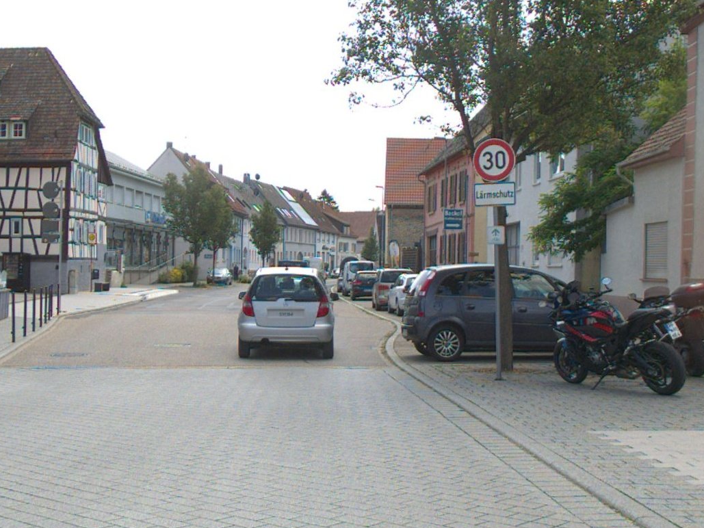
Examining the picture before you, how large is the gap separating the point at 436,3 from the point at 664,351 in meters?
6.16

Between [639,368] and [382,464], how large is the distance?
6.46 meters

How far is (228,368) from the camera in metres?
18.0

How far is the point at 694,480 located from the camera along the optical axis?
830 centimetres

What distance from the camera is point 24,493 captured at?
7.55m

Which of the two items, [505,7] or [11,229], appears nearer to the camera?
[505,7]

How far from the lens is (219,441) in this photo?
10.0 m

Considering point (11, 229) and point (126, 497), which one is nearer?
point (126, 497)

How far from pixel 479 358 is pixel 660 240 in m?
10.4

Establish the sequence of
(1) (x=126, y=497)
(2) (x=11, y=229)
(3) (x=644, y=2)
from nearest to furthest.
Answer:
(1) (x=126, y=497)
(3) (x=644, y=2)
(2) (x=11, y=229)

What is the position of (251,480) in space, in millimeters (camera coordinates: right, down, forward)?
(-743, 1520, 8104)

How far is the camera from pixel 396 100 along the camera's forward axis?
1769cm

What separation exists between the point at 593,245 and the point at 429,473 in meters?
25.9

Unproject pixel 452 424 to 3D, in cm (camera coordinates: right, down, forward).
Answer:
(103, 158, 1147)

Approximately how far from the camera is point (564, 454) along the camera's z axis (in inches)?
369

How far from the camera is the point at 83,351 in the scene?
823 inches

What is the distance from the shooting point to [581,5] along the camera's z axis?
14569 millimetres

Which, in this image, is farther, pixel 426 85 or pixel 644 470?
pixel 426 85

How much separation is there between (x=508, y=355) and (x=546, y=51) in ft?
21.8

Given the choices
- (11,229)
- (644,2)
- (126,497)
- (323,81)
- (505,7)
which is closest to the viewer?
(126,497)

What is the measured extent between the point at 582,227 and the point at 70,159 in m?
28.9

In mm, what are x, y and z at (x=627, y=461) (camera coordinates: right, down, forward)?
(2230, 1530, 9158)

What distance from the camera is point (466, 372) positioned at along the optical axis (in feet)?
55.1
